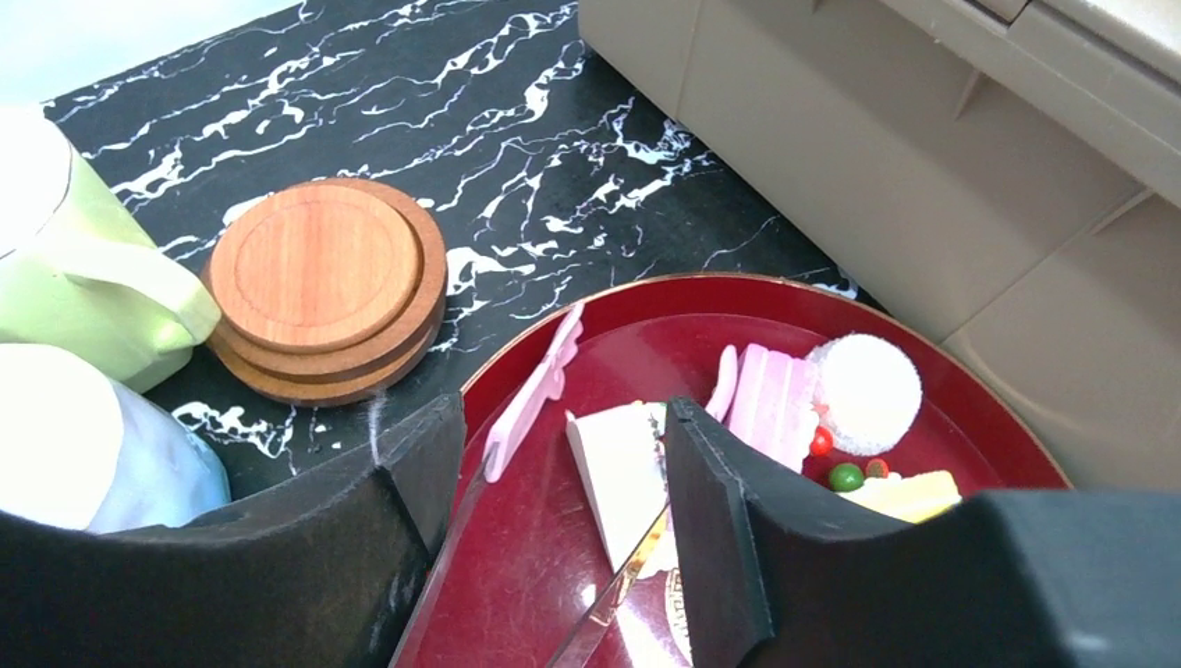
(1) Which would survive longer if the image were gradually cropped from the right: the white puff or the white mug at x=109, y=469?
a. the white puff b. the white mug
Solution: b.
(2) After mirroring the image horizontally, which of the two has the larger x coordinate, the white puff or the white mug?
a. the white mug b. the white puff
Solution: a.
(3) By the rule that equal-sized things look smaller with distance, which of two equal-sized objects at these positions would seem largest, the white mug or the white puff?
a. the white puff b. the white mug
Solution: b.
